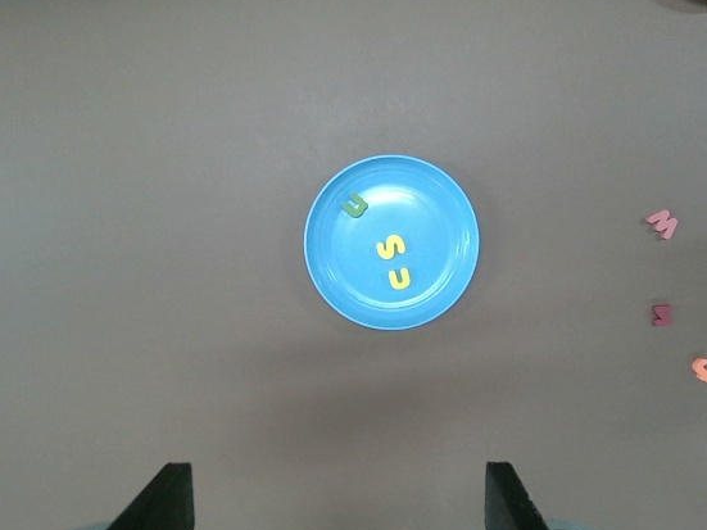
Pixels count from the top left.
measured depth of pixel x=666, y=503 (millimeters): 605
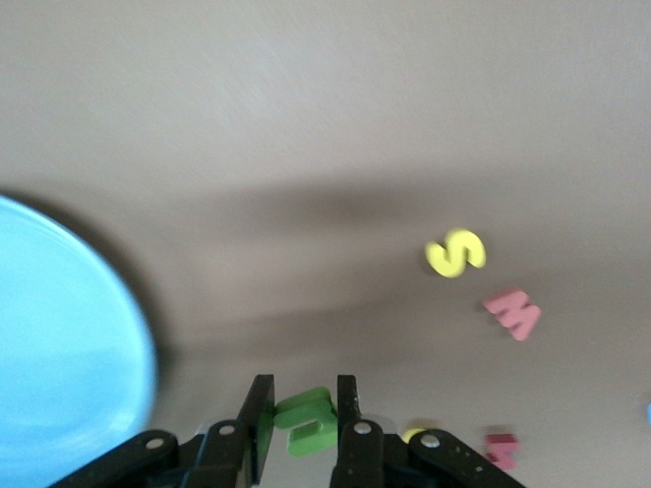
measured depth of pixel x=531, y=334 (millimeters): 261
